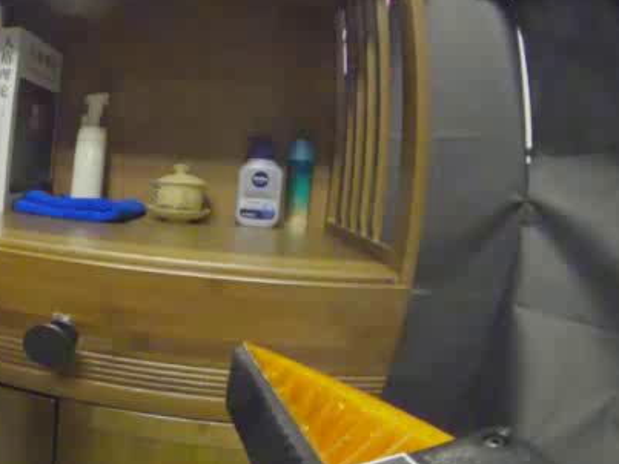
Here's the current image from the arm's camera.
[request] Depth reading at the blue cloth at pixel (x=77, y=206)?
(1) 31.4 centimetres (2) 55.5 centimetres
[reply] (2)
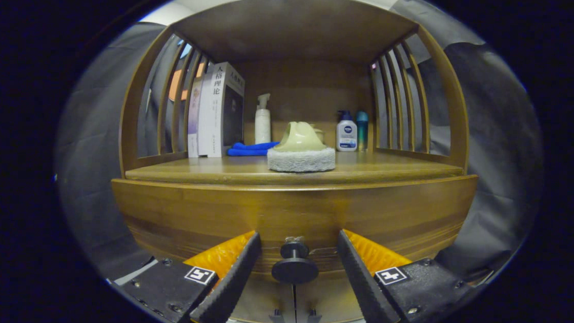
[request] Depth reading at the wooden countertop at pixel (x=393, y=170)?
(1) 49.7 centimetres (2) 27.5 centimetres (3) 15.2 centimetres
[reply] (3)
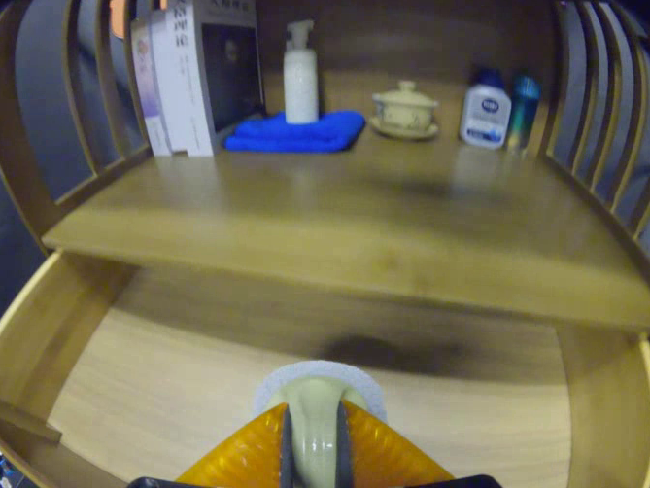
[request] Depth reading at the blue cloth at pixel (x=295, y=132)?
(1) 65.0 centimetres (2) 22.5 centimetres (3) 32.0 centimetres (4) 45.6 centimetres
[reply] (3)
